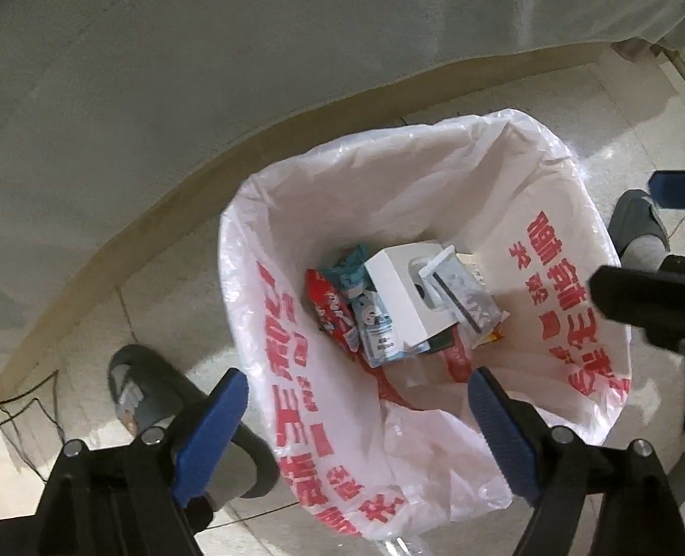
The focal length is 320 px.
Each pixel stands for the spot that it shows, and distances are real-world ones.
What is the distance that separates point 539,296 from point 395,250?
0.472 ft

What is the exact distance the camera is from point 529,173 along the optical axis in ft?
0.598

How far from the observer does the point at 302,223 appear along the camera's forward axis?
0.210 m

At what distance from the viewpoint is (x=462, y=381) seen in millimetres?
304

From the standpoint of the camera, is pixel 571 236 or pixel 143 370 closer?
pixel 571 236

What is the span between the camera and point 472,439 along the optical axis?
16.5 cm

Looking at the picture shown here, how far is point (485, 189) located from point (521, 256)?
0.220 ft

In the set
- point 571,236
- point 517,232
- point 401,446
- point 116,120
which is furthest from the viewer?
point 517,232

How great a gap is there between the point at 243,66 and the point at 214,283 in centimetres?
30.8

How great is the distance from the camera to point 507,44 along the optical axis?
0.599 feet

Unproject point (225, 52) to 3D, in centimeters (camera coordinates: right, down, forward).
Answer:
(-5.5, -10.4, 11.1)

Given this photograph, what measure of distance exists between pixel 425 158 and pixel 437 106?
0.303 meters

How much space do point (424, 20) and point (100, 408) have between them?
0.632 metres

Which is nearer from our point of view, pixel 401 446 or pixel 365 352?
pixel 401 446

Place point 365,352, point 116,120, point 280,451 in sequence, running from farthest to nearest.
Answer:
point 365,352 > point 280,451 > point 116,120

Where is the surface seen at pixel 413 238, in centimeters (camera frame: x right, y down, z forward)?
(7.3, -4.1, 32.0)

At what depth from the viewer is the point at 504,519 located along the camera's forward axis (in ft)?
1.073

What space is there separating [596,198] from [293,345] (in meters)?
0.503

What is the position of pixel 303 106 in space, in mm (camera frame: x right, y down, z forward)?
(-26, -111, 181)

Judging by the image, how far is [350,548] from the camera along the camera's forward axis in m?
0.340

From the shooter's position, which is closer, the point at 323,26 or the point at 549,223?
the point at 323,26

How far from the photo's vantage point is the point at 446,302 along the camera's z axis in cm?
31.1

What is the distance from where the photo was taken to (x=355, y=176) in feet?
0.583
